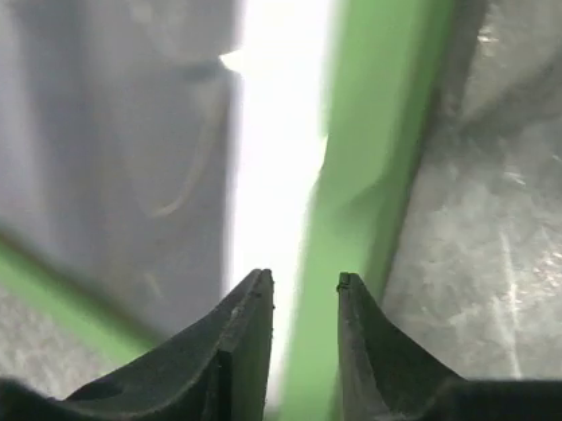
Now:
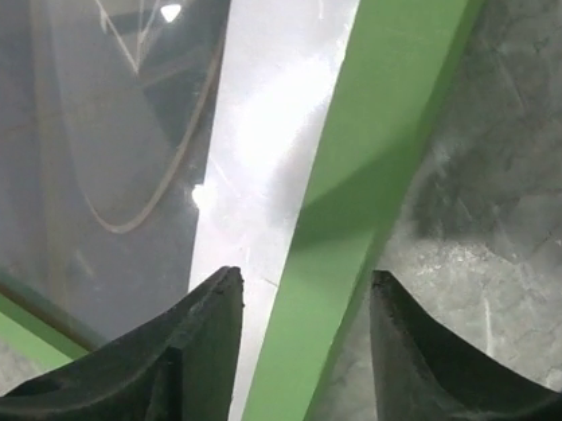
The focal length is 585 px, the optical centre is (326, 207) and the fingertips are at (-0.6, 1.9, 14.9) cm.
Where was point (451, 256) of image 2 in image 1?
[467, 193]
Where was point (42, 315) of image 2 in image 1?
[107, 307]
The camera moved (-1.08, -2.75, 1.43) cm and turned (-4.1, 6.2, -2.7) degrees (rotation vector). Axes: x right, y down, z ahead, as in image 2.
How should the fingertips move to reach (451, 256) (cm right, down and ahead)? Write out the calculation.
Match in image 1: (467, 193)
Lens distortion: small
Without the rotation = (467, 193) rotated by (4.1, -6.2, 2.7) degrees = (403, 157)
Disparity in y = 157 - 256 = -99 px
Pixels from centre = 157 - 207 = -50 px
Depth = (focal length * move down - pixels from centre * move ahead) / disparity = (585 * (-2.75) - (-50) * 1.43) / (-99) = (-1608.75 - (-71.5)) / (-99) = -1537.25 / (-99) = 15.5 cm
Right of the camera = (x - centre x) * depth / focal length = (451 - 326) * 15.5 / 585 = 3.3 cm
Down from the camera = (y - centre y) * depth / focal length = (256 - 207) * 15.5 / 585 = 1.3 cm
Offset = (right, down, depth) - fingertips = (3.3, 1.3, 15.5) - (-0.6, 1.9, 14.9) = (3.9, -0.6, 0.6) cm
Would closing now pinch that exact spot? maybe
